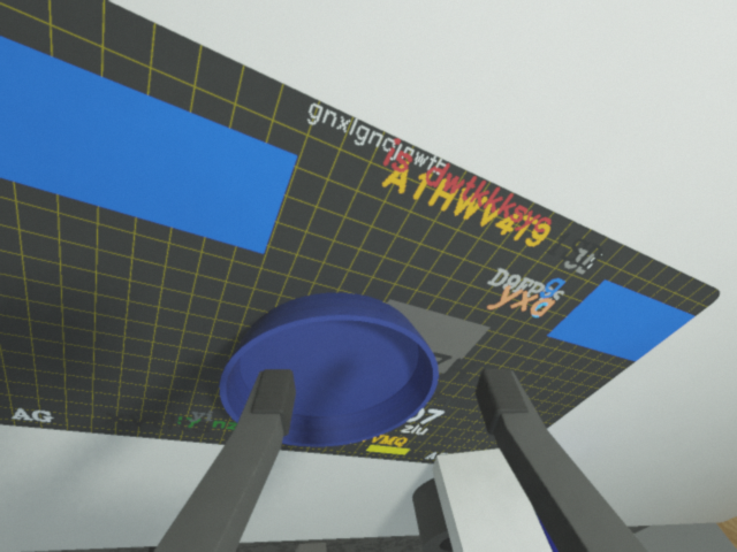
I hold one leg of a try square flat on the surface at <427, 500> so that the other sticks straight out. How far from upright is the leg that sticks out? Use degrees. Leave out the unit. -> 90
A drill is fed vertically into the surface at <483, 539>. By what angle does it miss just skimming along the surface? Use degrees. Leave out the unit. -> 0
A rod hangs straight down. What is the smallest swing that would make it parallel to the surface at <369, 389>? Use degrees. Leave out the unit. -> 90
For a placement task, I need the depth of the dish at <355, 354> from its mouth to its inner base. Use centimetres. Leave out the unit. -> 1.9
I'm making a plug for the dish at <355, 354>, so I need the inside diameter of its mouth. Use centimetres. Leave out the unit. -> 12.4
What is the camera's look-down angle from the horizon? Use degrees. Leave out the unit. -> 52
